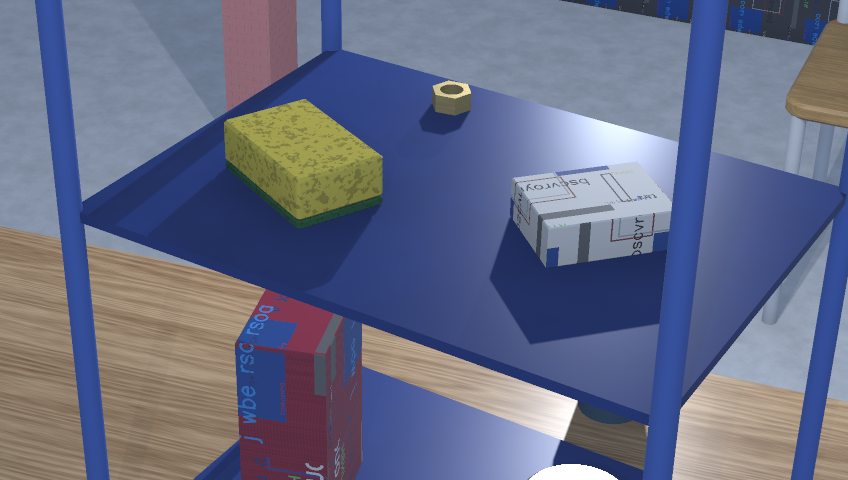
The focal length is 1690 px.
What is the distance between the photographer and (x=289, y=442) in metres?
1.19

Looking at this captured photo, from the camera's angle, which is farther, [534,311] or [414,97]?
[414,97]

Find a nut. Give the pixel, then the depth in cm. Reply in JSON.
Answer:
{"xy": [451, 98], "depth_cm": 119.0}

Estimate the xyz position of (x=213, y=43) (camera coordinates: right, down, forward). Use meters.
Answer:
(-0.524, -0.489, 4.197)

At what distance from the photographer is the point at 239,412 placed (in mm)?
1190

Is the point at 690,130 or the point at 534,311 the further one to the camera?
the point at 534,311

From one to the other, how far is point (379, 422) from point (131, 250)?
2.06 m

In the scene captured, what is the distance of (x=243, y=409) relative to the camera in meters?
1.19

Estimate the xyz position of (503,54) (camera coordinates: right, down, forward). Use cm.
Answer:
(19.7, -45.9, 417.1)

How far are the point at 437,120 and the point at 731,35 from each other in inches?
127.16

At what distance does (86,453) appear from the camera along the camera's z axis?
45.90 inches

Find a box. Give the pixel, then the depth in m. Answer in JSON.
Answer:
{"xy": [591, 213], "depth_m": 1.023}

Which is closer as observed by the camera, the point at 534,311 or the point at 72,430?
the point at 534,311

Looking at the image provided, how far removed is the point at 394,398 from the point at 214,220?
37.2 cm

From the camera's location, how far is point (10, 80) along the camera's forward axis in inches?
157.34

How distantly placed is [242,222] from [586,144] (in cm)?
25.3

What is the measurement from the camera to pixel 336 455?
1.22 meters

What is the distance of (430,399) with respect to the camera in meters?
1.39

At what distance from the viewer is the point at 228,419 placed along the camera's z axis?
1.37m
